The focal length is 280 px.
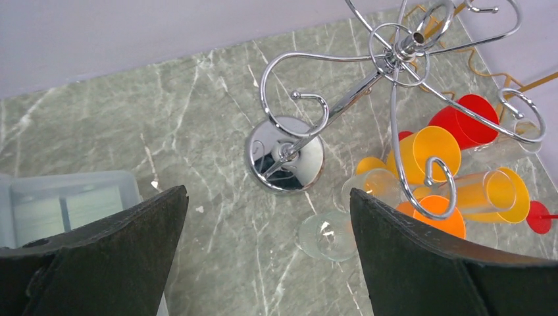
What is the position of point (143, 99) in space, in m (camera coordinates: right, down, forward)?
(-0.229, -0.103, 0.480)

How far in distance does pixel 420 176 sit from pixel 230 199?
294 millimetres

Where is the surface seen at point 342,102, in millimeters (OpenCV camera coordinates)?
(60, -54, 265)

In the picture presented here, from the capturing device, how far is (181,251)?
1.438 ft

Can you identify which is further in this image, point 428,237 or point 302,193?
point 302,193

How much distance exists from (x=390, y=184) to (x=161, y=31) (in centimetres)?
43.9

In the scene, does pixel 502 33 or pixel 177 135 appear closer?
pixel 177 135

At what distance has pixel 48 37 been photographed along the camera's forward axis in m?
0.375

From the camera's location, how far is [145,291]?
0.104 metres

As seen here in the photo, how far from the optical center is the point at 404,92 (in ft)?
2.073

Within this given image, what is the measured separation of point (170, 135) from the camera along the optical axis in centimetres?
47.7

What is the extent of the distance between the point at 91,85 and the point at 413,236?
1.756ft

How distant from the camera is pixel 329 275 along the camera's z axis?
48.9 cm

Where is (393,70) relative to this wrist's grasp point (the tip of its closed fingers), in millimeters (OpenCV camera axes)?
(98, -89, 77)

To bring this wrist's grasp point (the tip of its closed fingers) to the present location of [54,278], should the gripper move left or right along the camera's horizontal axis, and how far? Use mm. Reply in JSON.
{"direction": "left", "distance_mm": 44}

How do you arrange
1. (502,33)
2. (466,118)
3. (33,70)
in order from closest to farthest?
(33,70), (466,118), (502,33)

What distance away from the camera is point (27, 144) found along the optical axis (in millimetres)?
419

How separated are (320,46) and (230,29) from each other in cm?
19.7

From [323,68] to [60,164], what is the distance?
49.5 cm

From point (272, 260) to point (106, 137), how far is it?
33.4 cm

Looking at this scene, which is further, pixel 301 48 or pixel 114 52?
pixel 301 48

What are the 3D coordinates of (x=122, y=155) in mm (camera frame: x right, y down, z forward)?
(-249, -7, 450)

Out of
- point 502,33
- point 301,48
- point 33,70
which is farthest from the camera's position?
point 502,33

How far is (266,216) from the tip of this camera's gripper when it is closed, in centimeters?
34.6

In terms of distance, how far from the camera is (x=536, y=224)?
0.636 meters

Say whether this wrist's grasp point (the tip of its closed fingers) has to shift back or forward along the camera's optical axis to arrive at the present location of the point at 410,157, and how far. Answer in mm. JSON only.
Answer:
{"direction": "forward", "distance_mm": 251}

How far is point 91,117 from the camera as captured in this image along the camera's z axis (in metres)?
0.451
